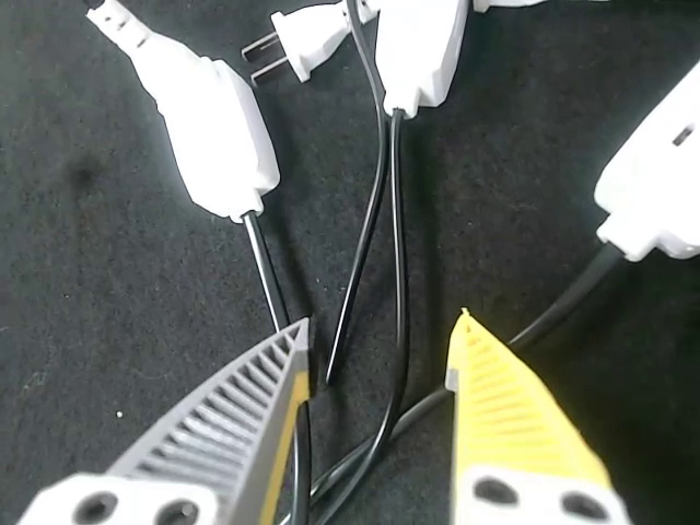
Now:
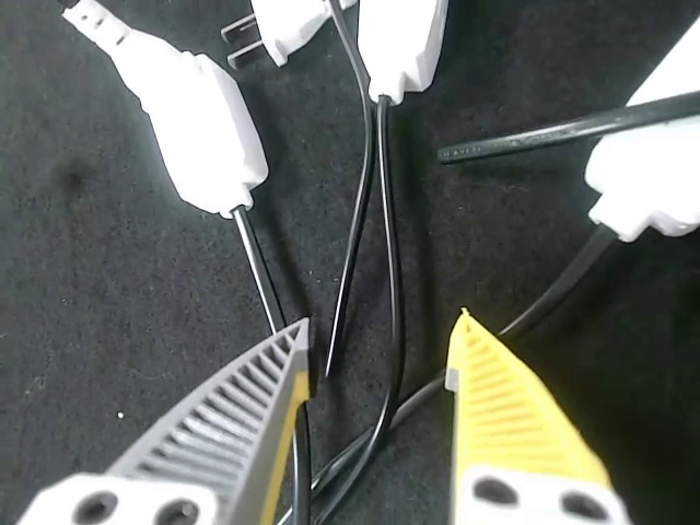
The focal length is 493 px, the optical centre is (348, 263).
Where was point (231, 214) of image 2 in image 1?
[241, 219]
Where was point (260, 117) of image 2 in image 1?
[274, 124]
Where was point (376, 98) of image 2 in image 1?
[391, 112]
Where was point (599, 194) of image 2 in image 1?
[608, 213]
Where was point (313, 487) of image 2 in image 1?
[312, 493]
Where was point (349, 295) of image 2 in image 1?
[354, 303]
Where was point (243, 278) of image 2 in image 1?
[250, 282]
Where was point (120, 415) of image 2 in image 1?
[119, 414]
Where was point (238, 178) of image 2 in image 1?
[250, 184]
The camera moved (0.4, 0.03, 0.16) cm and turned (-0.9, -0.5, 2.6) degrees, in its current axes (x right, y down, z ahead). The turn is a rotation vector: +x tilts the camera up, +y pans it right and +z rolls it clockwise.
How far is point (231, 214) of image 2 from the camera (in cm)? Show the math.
In image 1: (241, 219)
Lens distortion: small
Corrected for the turn = (241, 219) rotated by (0.9, 0.5, -2.6) degrees = (243, 216)
Disparity in x = 243 − 231 = 12 px
Pixels from centre = 243 − 348 = -105 px
Depth = (focal length × move right − pixels from centre × move ahead) / disparity = (493 × 0.4 − (-105) × 0.16) / 12 = (197.2 − (-16.8)) / 12 = 214 / 12 = 17.8 cm
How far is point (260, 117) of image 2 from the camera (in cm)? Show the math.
In image 1: (274, 124)
Lens distortion: small
Corrected for the turn = (274, 124) rotated by (0.9, 0.5, -2.6) degrees = (272, 119)
Disparity in x = 272 − 260 = 12 px
Pixels from centre = 272 − 348 = -76 px
Depth = (focal length × move right − pixels from centre × move ahead) / disparity = (493 × 0.4 − (-76) × 0.16) / 12 = (197.2 − (-12.16)) / 12 = 209.36 / 12 = 17.4 cm
